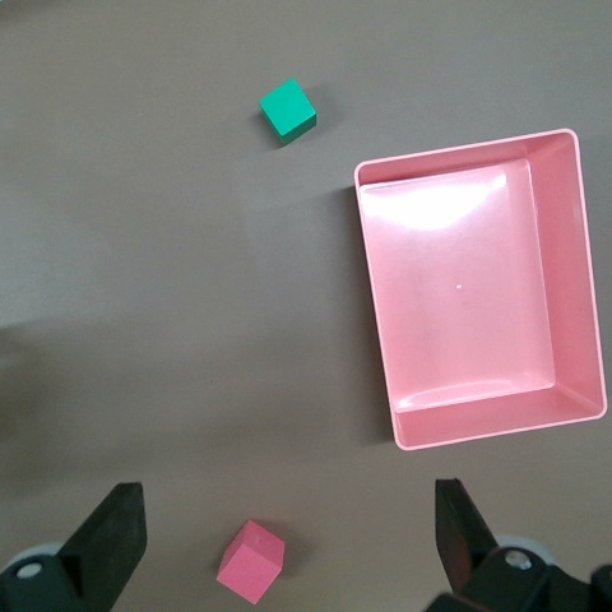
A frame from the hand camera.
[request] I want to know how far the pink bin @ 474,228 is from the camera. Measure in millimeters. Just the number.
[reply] 622
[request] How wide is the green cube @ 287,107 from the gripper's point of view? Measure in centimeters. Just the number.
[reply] 4.9
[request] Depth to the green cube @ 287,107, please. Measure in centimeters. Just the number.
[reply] 56.2
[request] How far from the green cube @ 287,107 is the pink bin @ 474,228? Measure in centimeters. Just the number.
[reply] 27.2
